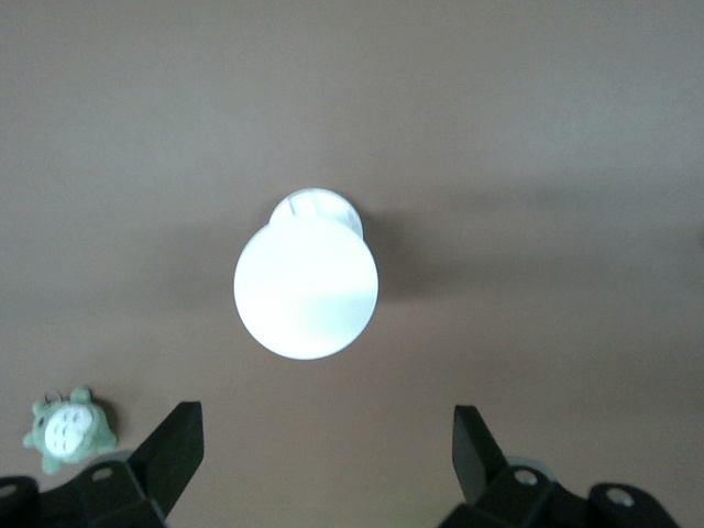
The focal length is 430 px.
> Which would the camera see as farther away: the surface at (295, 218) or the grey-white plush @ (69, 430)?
the grey-white plush @ (69, 430)
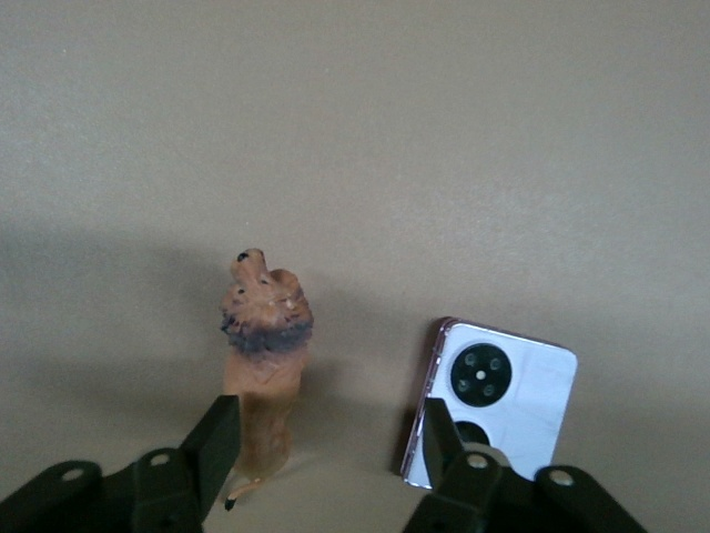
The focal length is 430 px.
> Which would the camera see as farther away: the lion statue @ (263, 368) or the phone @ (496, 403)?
the phone
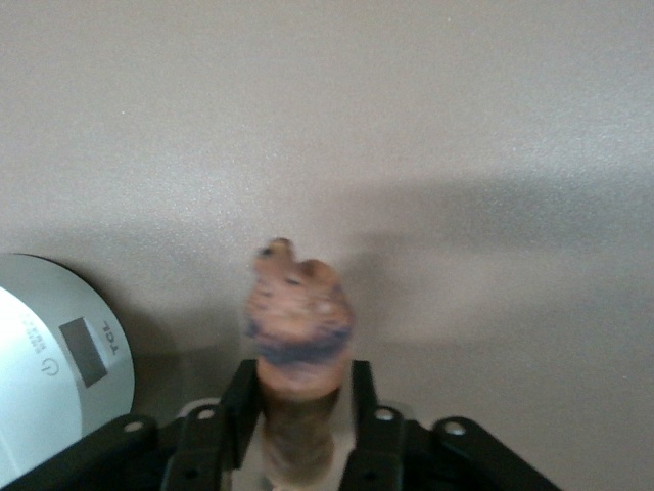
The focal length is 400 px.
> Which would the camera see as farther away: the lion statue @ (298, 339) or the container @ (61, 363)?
the container
